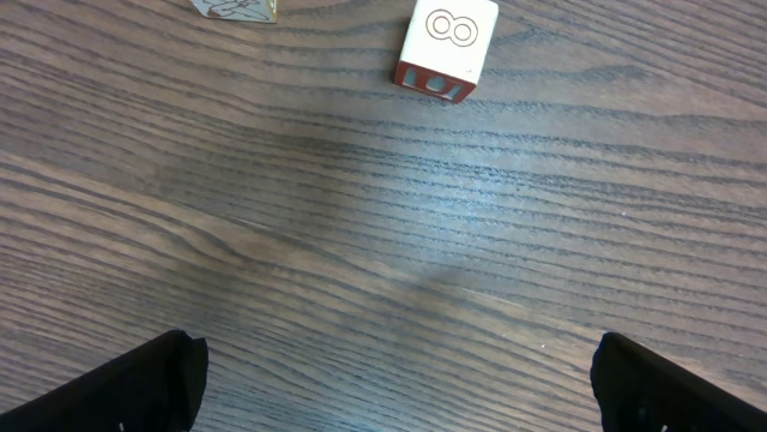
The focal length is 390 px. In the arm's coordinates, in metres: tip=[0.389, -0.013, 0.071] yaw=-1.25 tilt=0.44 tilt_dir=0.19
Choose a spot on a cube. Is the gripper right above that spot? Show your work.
Cube: pixel (451, 28)
Going straight down, the gripper lands at: (371, 290)
Gap right in the image ≈ 0.026 m
Gap up in the image ≈ 0.101 m
Image right, in the arm's axes = (cos(yaw), sin(yaw)) = (cos(-1.25), sin(-1.25)) = (0.315, -0.949)
Image up, in the arm's axes = (-sin(yaw), cos(yaw)) = (0.949, 0.315)
Move = gap right × image right + gap up × image up = 0.026 × (0.315, -0.949) + 0.101 × (0.949, 0.315) = (0.104, 0.007) m
New position = tip + move = (0.389, -0.013) + (0.104, 0.007) = (0.493, -0.006) m
Distance to move = √(0.104² + 0.007²) = 0.104 m
Lined up (within 0.02 m)? 0.104 ≥ 0.02, so no
